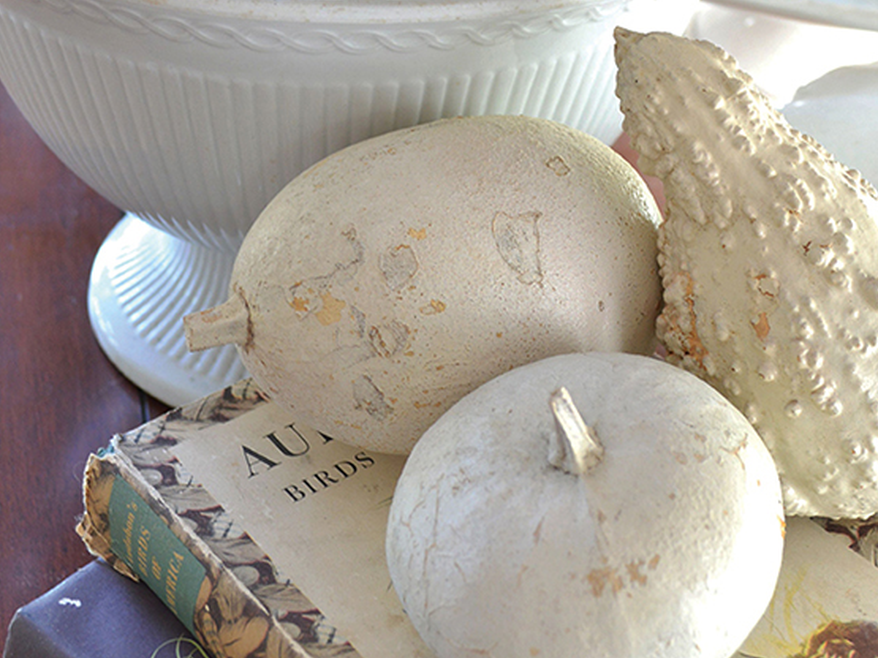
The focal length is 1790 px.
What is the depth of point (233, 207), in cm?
58.5
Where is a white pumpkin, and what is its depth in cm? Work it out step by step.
Pixel: (437, 269)
Opposite edges: (190, 345), (650, 203)
Size in pixels = √((650 − 190)² + (345 − 203)²) = 481 px
Actual size ≈ 13.4 cm
Distance = focal length × actual size ÷ size in pixels = 1790 × 13.4 ÷ 481 = 49.9 cm
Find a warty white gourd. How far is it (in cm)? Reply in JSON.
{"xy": [796, 287], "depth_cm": 48.2}
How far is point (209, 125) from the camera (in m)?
0.554
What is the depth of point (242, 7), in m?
0.503
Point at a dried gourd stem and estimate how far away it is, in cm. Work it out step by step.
Pixel: (571, 437)
Opposite edges: (557, 389), (584, 475)
Size in pixels = √((584 − 557)² + (475 − 389)²) = 90 px
Actual size ≈ 2.2 cm
Distance = focal length × actual size ÷ size in pixels = 1790 × 2.2 ÷ 90 = 43.8 cm
